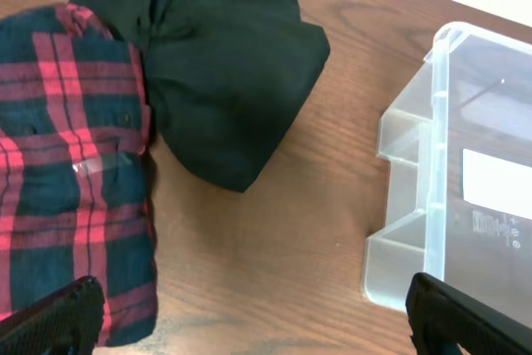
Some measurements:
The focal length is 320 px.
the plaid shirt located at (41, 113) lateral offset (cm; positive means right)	-17
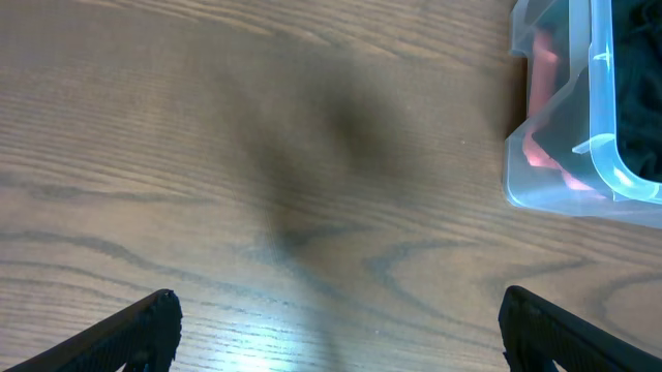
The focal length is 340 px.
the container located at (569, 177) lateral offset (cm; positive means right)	17
